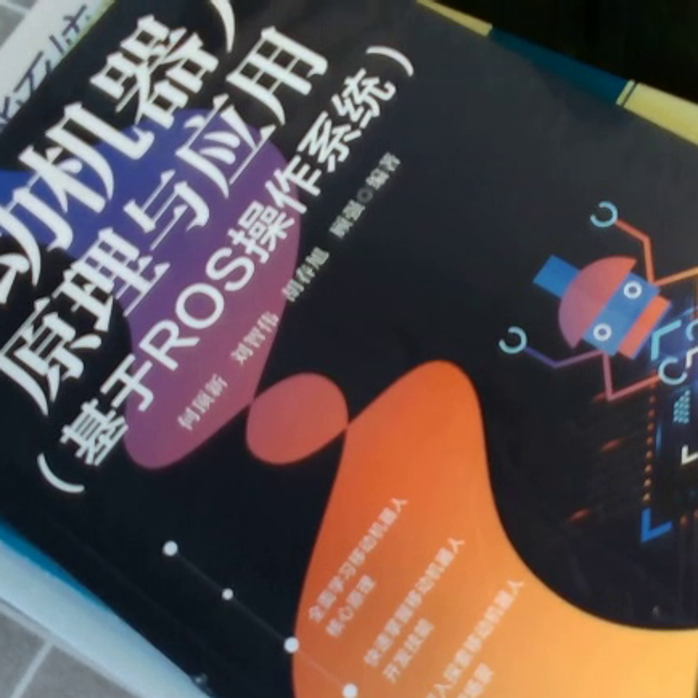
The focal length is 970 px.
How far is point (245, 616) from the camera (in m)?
0.222
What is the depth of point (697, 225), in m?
0.235
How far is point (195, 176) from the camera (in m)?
0.261
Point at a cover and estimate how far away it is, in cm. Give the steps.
Location: (409, 378)
Edges: (172, 656), (625, 112)
Span in the image = √((625 − 172)² + (656 − 112)²) = 708 px
Actual span ≈ 17.3 cm
Distance from the camera = focal length × actual span ÷ span in the image = 970 × 17.3 ÷ 708 = 23.7 cm
